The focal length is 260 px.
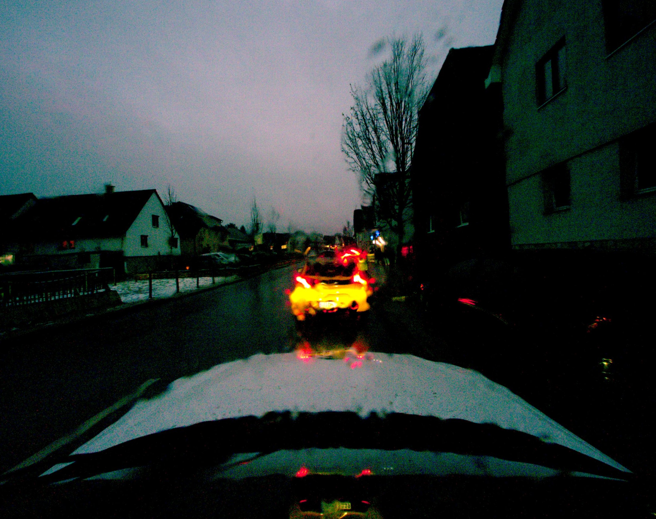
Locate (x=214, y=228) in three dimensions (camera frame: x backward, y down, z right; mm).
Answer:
(-49825, -5839, -21721)

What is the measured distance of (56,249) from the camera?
27117 mm

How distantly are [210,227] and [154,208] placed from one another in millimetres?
18072

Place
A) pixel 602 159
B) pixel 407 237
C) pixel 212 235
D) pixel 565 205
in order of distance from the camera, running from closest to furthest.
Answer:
pixel 602 159, pixel 565 205, pixel 407 237, pixel 212 235

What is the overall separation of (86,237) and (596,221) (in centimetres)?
3716

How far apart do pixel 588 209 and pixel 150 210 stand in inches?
1405

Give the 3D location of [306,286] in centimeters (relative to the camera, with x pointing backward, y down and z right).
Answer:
(-584, 58, -48)

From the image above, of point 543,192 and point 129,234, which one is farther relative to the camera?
point 129,234

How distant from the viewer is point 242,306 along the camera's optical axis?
25.4 ft

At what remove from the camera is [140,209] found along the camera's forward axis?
28.4m

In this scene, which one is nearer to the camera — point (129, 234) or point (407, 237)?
point (407, 237)

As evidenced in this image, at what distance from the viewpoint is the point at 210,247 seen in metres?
48.5

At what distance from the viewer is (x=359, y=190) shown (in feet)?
32.9

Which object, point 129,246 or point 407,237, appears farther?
point 129,246

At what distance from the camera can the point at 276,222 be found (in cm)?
3020

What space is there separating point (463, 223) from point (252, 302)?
385 inches

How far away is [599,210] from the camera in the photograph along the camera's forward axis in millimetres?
5582

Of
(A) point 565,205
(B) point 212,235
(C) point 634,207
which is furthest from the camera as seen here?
(B) point 212,235

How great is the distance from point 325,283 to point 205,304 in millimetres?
4488

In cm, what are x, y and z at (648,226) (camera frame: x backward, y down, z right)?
(-472, -58, 568)

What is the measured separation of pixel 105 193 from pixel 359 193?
34644 mm

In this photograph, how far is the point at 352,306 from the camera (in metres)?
5.73

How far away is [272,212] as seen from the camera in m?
30.4
